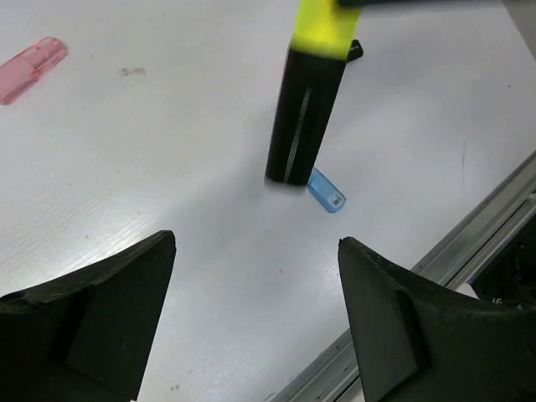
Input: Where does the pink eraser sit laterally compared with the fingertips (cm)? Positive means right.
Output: -23.1
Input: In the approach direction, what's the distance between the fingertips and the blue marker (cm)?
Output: 18.2
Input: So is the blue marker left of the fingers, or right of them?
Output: right
